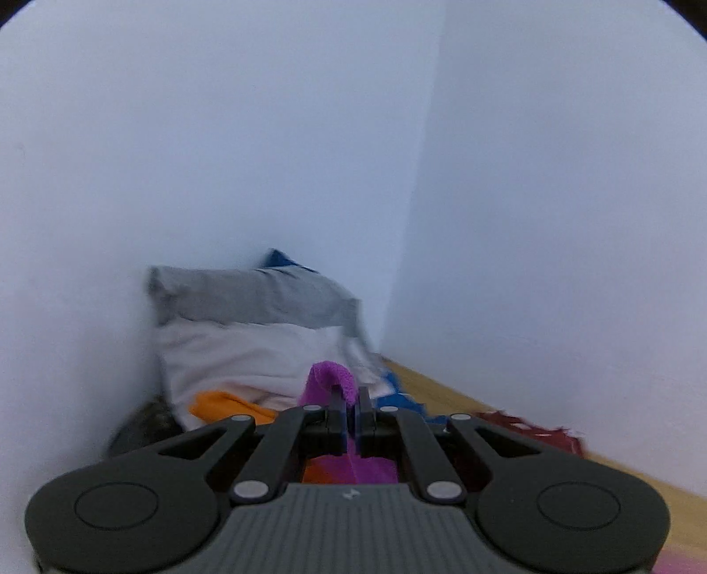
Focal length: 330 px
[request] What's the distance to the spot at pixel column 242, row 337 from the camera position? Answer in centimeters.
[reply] about 36.2 cm
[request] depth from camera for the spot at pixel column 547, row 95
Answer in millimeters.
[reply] about 487 mm
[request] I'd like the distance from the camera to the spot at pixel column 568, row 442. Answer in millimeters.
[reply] about 550 mm
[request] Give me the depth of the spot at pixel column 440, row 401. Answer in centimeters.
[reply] about 75.1 cm
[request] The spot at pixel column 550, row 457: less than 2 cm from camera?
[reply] no
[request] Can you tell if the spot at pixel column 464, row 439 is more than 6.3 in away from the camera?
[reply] no
